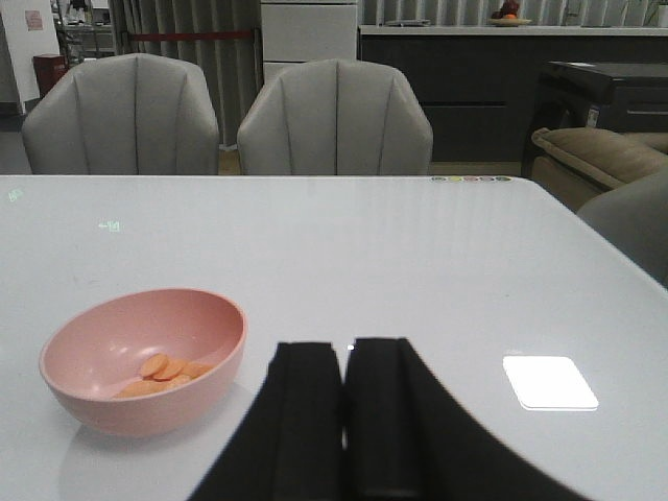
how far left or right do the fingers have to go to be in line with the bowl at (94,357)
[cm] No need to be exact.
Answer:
18 to the left
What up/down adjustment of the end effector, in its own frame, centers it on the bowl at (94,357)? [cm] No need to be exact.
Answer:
15 down
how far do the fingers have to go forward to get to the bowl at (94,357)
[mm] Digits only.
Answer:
230
